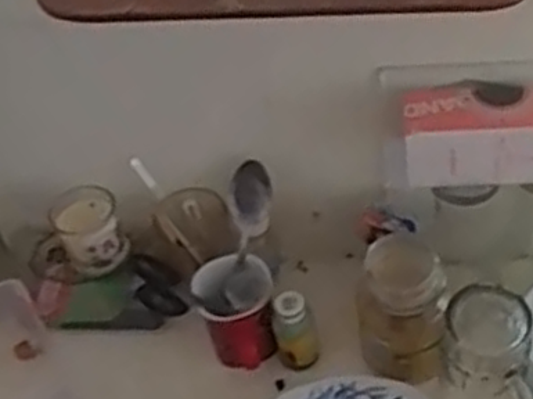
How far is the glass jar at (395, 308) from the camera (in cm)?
74.3
